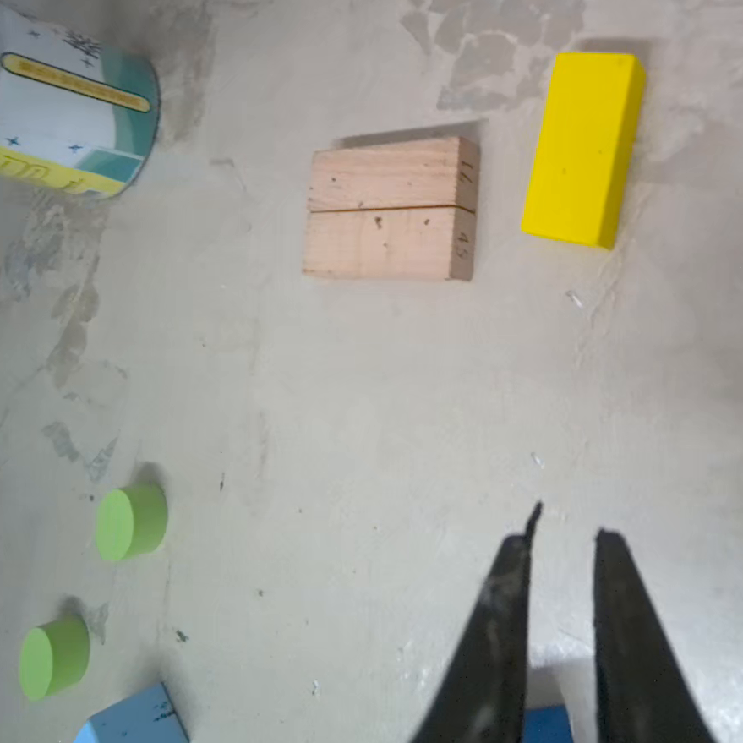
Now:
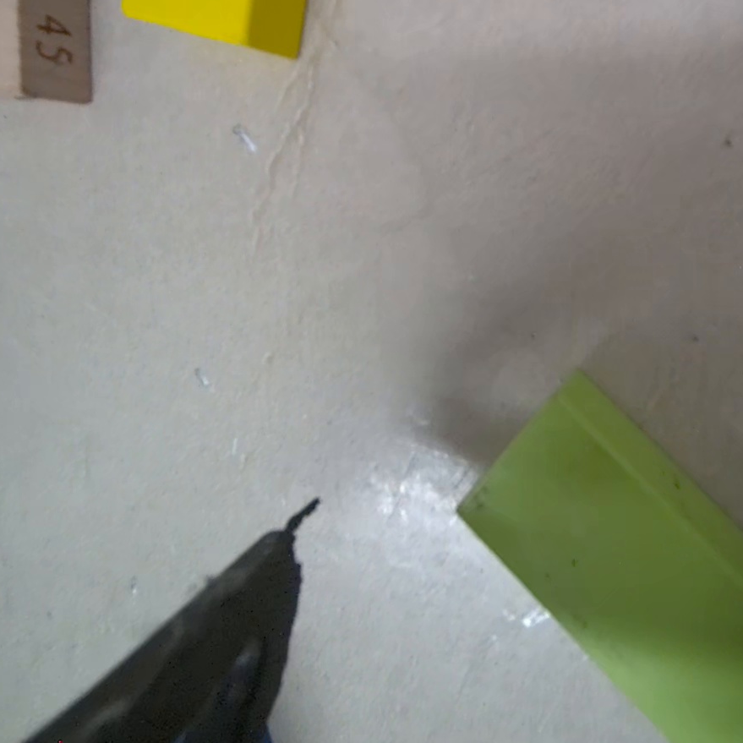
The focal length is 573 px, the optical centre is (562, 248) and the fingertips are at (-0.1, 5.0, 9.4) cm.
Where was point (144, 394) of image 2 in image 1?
[492, 472]
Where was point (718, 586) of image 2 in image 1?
out of view
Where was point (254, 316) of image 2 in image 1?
[576, 413]
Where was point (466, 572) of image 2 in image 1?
[739, 603]
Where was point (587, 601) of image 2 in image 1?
out of view
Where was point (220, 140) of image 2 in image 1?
[557, 300]
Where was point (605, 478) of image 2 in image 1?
out of view
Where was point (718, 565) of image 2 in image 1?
out of view
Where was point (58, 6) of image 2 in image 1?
[466, 226]
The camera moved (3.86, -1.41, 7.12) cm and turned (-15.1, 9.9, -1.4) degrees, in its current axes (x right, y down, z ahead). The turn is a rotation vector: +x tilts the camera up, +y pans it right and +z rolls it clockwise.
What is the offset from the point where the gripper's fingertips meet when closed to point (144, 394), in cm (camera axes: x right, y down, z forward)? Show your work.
Match in image 1: (492, 472)
Lens distortion: small
Corrected for the turn = (492, 472) rotated by (15.1, -9.9, 1.4) degrees = (392, 312)
Shift in x = 392 - 144 = 248 px
Pixels from centre = 392 - 562 = -170 px
Depth = (focal length * move right - pixels from centre * move ahead) / shift = (573 * 3.86 - (-170) * 7.12) / 248 = (2211.78 - (-1210.4)) / 248 = 3422.18 / 248 = 13.8 cm
Right of the camera ≈ -10.1 cm
Down from the camera ≈ 3.3 cm
From the fingertips = (right, down, depth) - fingertips = (-10.1, 3.3, 13.8) - (-0.1, 5.0, 9.4) = (-10.0, -1.7, 4.4) cm
Between the fingers? no
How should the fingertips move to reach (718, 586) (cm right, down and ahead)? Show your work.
Match in image 1: out of view, so can't triangulate
Estimated depth ≈ 9.1 cm
Right of the camera ≈ 2.5 cm
Down from the camera ≈ 5.0 cm
From the fingertips = (right, down, depth) - fingertips = (2.5, 5.0, 9.1) - (-0.1, 5.0, 9.4) = (2.6, 0.0, -0.3) cm
Between the fingers? maybe
